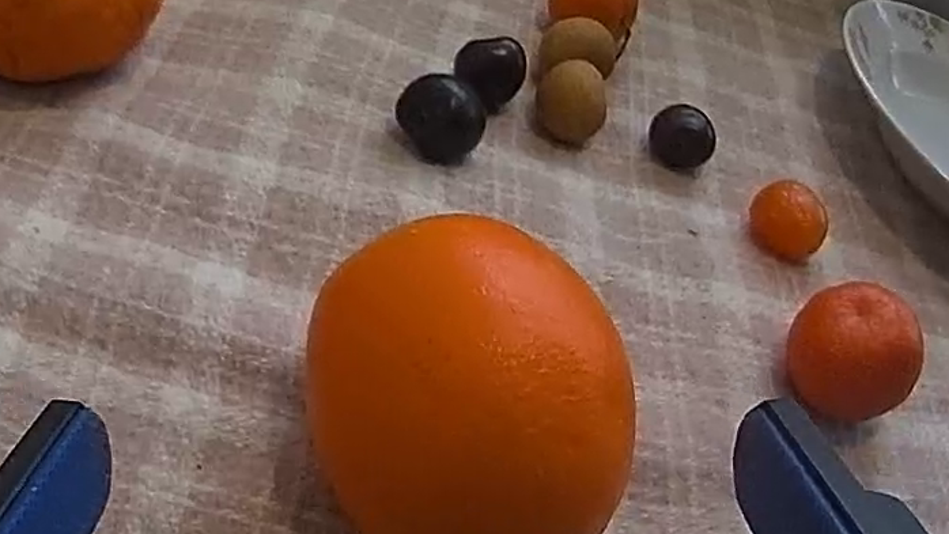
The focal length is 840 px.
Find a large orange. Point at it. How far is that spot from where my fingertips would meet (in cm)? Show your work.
Where the fingertips would meet: pixel (423, 395), depth ≈ 13.1 cm
Large orange: pixel (465, 367), depth ≈ 13.6 cm
Ahead = object depth - fingertip depth = 13.6 - 13.1 = 0.5 cm
Right of the fingertips ≈ 0.7 cm
Down from the fingertips ≈ -0.3 cm
Distance = √(ahead² + right² + down²) = √(0.5² + 0.7² + (-0.3)²) = 0.9 cm
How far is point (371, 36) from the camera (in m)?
0.293
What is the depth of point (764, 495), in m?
0.100
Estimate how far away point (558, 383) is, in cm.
13.7
